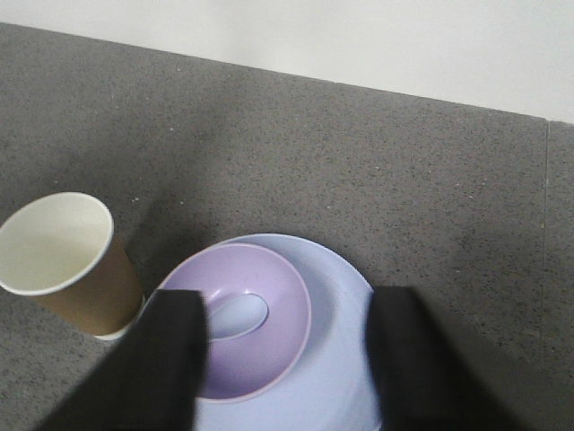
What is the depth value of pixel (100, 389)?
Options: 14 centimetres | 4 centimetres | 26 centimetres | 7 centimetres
7 centimetres
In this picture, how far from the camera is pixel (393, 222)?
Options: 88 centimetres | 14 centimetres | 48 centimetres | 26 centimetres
48 centimetres
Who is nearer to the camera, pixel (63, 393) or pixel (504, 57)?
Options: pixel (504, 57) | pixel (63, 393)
pixel (63, 393)
